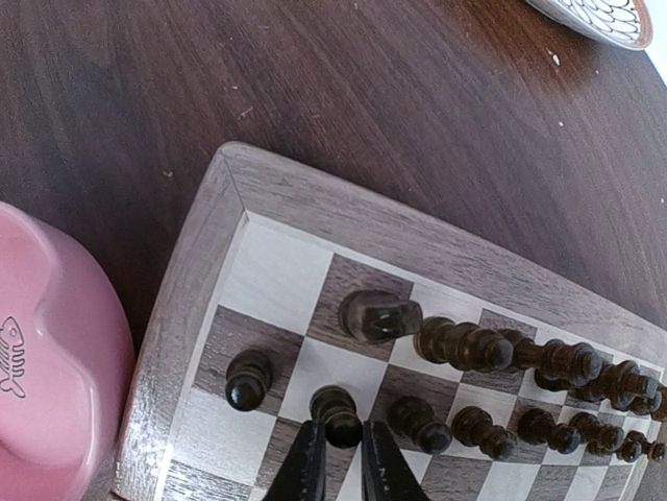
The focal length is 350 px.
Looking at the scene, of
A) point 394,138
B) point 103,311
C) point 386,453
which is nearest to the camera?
point 386,453

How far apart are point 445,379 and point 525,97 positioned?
163 millimetres

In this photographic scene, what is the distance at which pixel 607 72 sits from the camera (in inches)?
7.86

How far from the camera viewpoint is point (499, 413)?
4.85 inches

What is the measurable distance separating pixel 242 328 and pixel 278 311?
13 mm

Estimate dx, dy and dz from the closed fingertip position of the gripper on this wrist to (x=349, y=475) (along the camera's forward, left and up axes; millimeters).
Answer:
(18, -2, -28)

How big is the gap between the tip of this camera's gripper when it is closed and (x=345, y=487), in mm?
38

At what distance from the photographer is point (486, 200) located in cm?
16.1

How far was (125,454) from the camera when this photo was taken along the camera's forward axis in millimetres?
97

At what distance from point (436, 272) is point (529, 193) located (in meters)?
0.086

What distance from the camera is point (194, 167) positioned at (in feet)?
0.457

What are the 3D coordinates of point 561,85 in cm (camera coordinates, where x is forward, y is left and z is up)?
(18.4, -14.7, 10.7)

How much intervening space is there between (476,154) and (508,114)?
0.124ft

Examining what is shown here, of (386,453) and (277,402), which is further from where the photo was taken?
(277,402)

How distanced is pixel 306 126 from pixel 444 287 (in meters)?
0.089

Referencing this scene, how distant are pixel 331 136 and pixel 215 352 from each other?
101 mm

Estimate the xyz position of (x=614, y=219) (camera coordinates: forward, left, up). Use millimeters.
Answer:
(178, -176, 18)

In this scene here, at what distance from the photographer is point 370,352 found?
4.63 inches

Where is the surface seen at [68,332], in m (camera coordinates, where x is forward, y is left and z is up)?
(0.078, 0.077, -0.024)

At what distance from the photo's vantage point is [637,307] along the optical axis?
0.175m

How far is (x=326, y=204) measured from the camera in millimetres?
122

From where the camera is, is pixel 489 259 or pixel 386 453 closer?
pixel 386 453

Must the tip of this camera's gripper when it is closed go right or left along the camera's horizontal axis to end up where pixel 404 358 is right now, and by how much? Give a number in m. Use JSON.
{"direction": "right", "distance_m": 0.022}

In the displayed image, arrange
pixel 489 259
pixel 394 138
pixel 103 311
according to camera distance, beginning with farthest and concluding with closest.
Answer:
pixel 394 138, pixel 489 259, pixel 103 311

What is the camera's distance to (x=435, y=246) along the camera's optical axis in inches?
4.99

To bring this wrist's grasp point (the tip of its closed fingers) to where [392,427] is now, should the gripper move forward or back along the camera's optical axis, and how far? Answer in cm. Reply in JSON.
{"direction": "forward", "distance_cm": 2.1}
